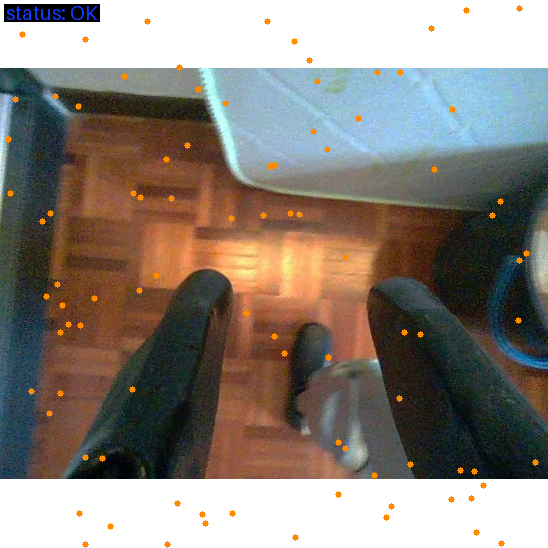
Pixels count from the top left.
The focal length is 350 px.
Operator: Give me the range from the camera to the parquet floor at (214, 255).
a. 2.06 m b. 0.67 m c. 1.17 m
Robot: b
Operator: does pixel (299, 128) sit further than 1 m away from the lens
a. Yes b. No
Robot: b
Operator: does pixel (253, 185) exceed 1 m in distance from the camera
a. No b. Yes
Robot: a
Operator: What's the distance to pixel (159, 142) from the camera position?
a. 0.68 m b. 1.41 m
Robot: a
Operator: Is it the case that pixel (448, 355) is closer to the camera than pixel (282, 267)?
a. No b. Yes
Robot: b
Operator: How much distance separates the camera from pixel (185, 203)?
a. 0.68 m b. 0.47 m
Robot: a
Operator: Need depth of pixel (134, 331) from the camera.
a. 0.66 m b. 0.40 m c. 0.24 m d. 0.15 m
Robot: a
